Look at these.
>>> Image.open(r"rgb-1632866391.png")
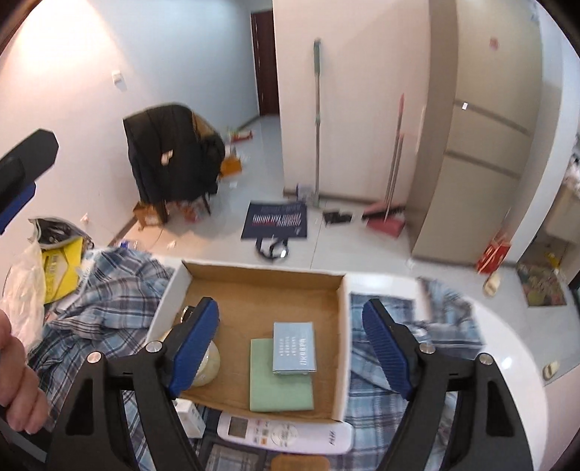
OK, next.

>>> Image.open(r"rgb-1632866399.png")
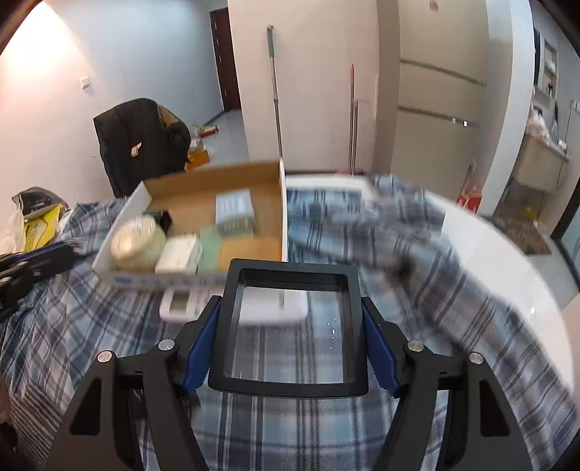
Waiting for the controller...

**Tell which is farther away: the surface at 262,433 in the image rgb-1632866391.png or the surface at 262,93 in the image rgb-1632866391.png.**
the surface at 262,93 in the image rgb-1632866391.png

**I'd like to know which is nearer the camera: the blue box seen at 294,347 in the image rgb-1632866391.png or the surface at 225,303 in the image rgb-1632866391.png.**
the blue box seen at 294,347 in the image rgb-1632866391.png

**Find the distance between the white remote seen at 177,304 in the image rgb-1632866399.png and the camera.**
19.7 cm

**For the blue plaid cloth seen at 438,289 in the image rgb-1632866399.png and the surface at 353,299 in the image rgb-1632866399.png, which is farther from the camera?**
the blue plaid cloth seen at 438,289 in the image rgb-1632866399.png

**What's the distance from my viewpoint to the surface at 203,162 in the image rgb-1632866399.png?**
211.8 cm

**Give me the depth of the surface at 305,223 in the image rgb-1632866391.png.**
156.2 cm

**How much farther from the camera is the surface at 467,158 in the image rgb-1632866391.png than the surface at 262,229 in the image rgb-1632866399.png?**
51.1 cm

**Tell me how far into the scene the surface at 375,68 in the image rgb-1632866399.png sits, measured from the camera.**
109.6 cm

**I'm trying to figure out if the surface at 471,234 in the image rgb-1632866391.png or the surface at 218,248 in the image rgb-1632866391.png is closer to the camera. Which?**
the surface at 471,234 in the image rgb-1632866391.png

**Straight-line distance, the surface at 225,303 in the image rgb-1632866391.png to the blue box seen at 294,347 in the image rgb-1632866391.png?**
12.3 cm

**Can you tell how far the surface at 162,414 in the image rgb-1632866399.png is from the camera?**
4.0 cm

